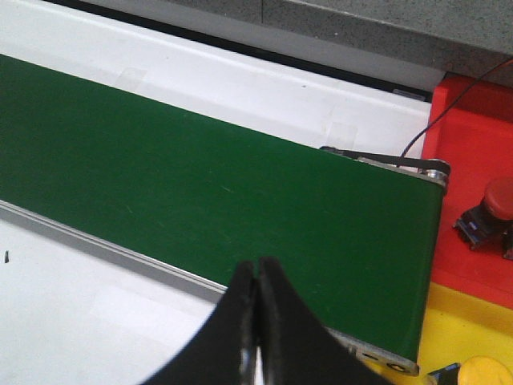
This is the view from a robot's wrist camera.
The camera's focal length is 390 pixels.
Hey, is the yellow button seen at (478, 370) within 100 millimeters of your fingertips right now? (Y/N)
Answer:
N.
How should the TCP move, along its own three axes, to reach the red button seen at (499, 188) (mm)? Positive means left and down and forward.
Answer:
(-197, 48, 208)
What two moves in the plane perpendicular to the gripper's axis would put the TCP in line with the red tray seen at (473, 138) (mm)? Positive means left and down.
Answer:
(-240, 38)
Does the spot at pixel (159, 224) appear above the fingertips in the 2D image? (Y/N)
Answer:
Y.
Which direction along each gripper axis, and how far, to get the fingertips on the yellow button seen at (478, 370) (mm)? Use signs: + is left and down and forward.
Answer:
(-142, 134, 102)
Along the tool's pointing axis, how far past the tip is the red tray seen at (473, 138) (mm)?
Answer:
339
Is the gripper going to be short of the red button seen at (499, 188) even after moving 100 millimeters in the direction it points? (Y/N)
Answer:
Y.
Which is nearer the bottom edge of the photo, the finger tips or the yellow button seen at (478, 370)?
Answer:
The yellow button seen at (478, 370).
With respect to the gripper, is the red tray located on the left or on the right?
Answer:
right
